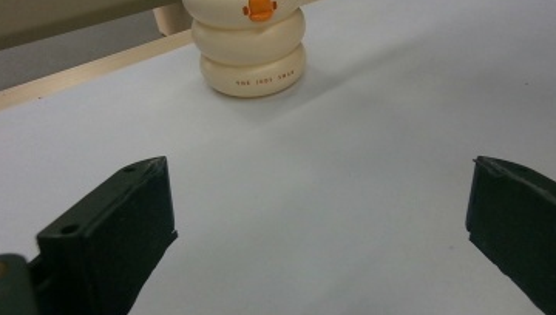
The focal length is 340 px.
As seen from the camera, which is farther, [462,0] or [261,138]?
[462,0]

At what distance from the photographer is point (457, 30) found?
388mm

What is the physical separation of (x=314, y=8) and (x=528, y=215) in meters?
0.458

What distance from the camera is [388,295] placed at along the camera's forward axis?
17.4 centimetres

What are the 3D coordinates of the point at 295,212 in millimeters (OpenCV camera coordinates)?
(12, 35, 217)

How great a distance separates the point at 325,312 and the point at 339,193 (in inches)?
3.09

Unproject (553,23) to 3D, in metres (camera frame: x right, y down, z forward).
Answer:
(0.330, -0.159, 0.377)

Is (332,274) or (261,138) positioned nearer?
(332,274)

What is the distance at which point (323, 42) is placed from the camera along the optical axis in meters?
0.390

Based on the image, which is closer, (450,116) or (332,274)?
(332,274)

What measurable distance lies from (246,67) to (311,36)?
152 millimetres

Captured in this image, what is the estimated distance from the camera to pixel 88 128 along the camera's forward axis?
0.299 m

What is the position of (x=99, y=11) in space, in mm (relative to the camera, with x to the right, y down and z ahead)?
(-783, -643, 1485)

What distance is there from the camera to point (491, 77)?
30.9 cm

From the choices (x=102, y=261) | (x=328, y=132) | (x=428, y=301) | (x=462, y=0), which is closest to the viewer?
(x=102, y=261)

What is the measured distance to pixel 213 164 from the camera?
0.838 ft

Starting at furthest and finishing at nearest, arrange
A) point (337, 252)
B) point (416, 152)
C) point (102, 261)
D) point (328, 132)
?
point (328, 132)
point (416, 152)
point (337, 252)
point (102, 261)

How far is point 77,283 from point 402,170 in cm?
21.2

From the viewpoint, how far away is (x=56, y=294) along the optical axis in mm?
65

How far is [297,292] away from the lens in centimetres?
18.0

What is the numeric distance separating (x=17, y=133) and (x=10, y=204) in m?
0.090

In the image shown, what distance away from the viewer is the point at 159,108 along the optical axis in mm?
314

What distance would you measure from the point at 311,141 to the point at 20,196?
0.214m
